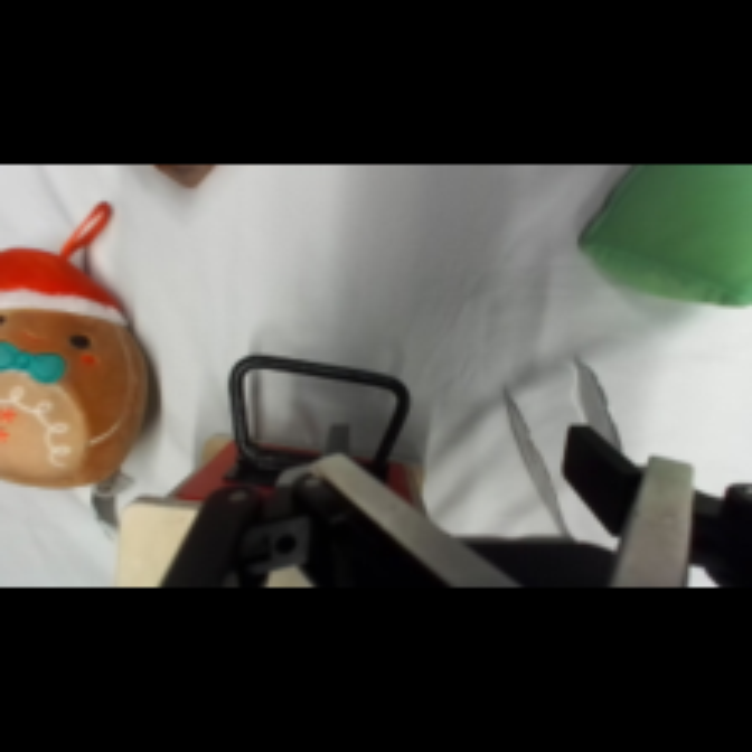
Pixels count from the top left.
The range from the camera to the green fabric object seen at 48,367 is 217 mm.
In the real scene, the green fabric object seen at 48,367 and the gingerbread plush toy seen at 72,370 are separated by 10 mm, point to point.
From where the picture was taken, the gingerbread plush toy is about 222 mm away.
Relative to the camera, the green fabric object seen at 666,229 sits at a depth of 247 mm.
